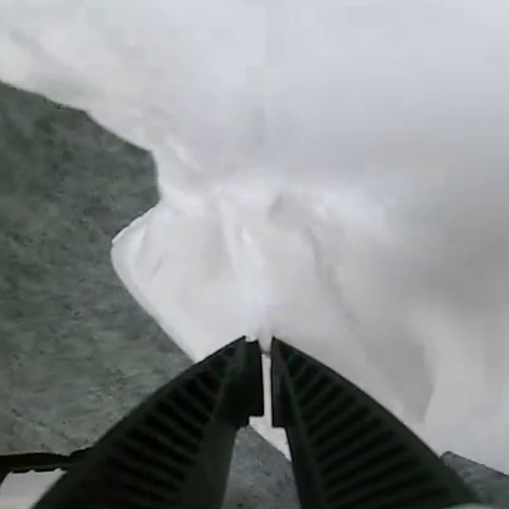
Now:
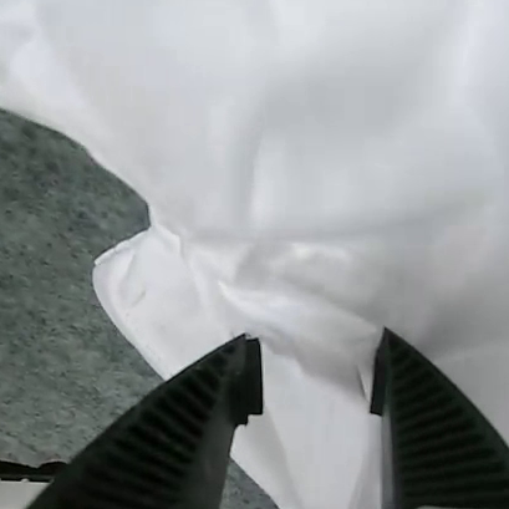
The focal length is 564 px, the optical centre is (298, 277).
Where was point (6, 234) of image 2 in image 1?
[30, 224]
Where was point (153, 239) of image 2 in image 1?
[165, 212]
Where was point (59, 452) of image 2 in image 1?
[88, 437]
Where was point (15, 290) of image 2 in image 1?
[40, 278]
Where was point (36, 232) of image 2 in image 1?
[57, 219]
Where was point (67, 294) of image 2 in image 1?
[88, 277]
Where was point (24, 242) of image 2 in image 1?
[46, 230]
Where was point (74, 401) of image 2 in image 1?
[100, 384]
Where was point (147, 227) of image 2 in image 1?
[156, 203]
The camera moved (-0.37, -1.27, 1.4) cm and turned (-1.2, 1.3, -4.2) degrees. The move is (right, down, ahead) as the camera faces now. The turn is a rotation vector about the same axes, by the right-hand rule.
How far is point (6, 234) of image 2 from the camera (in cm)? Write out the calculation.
Match in image 1: (30, 224)
Lens distortion: small
Corrected for the turn = (30, 224) rotated by (1.2, -1.3, 4.2) degrees = (19, 191)
Parallax in y = 191 − 234 = -43 px
Pixels from centre = 191 − 277 = -86 px
Depth = (focal length × move down − pixels from centre × move ahead) ÷ parallax = (564 × (-1.27) − (-86) × 1.4) ÷ (-43) = (-716.28 − (-120.4)) ÷ (-43) = -595.88 ÷ (-43) = 13.9 cm
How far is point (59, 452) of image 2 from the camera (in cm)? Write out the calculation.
Match in image 1: (88, 437)
Lens distortion: small
Corrected for the turn = (88, 437) rotated by (1.2, -1.3, 4.2) degrees = (64, 409)
Parallax in y = 409 − 452 = -43 px
Pixels from centre = 409 − 277 = 132 px
Depth = (focal length × move down − pixels from centre × move ahead) ÷ parallax = (564 × (-1.27) − 132 × 1.4) ÷ (-43) = (-716.28 − 184.8) ÷ (-43) = -901.08 ÷ (-43) = 21.0 cm
